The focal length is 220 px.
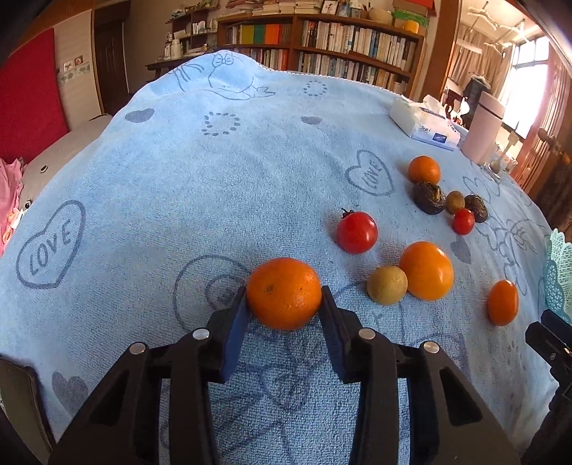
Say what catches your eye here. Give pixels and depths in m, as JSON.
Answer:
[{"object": "soft blue cloth", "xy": [215, 178], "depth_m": 0.182}]

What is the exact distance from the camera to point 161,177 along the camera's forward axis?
0.539 ft

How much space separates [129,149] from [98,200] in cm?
6.0

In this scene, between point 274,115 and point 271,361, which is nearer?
point 271,361

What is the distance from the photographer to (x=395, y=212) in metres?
0.184

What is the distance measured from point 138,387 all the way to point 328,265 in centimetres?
12.6

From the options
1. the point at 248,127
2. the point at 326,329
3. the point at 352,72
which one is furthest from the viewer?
the point at 352,72

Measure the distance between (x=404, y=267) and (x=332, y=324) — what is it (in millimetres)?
75

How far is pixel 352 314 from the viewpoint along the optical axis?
0.091 metres

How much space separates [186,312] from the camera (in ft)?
0.366

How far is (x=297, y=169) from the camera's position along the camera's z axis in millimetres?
203

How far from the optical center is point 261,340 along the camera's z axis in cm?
11.0

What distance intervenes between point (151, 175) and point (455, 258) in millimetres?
283

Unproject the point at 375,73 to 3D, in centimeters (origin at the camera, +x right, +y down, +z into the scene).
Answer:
(54.1, -96.4, 95.9)

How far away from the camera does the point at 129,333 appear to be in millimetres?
94

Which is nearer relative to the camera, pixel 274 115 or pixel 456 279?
pixel 456 279

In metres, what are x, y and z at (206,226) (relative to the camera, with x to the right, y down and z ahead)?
(-0.056, -0.007, 0.152)

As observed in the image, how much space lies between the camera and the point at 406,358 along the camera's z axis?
0.215 ft
